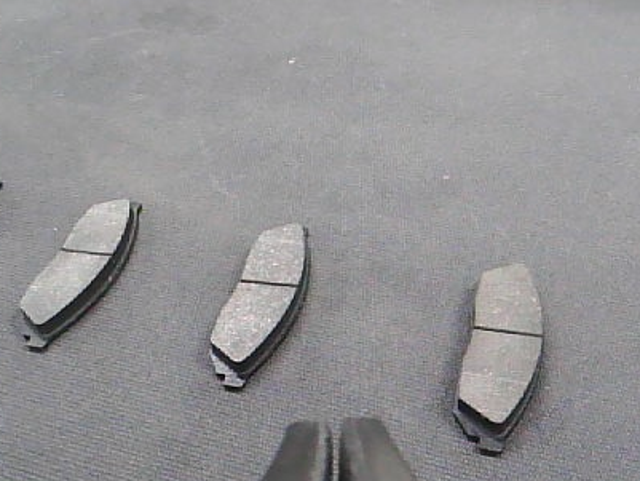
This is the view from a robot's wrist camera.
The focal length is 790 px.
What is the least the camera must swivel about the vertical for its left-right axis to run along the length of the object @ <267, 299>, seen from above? 74 degrees.
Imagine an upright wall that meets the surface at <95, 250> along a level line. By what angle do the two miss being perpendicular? 0 degrees.
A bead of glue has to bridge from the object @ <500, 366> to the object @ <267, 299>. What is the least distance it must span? 87 mm.
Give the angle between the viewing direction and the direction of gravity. 48 degrees.
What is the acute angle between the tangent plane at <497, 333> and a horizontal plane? 3 degrees.
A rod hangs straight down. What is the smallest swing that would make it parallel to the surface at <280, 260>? 89 degrees.
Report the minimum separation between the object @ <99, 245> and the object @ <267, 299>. 72 mm.
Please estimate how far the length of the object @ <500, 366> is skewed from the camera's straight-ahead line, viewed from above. 21 degrees.
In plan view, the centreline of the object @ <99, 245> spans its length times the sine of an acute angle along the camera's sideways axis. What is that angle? 22 degrees.
